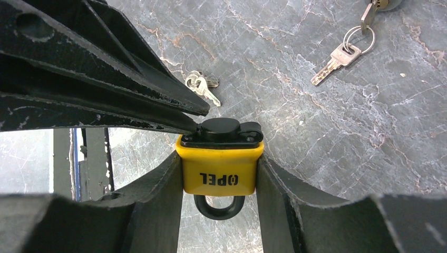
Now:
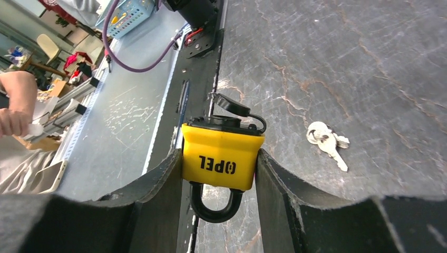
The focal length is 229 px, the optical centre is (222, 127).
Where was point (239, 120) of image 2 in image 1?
moved
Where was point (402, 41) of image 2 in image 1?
out of view
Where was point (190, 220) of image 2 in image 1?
hidden
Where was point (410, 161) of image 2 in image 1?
[261, 80]
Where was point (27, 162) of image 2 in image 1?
out of view
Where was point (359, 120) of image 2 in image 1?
[222, 59]
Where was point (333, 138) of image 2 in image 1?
[204, 81]
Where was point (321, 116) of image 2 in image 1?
[194, 65]
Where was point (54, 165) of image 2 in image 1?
out of view
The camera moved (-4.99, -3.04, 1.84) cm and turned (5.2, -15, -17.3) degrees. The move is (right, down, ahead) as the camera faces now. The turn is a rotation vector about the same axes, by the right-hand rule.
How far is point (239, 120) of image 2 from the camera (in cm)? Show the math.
In image 1: it moved, so can't triangulate
Estimated depth ≈ 13.6 cm
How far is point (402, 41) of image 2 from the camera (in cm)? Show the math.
In image 1: out of view, so can't triangulate
Estimated depth ≈ 22.3 cm
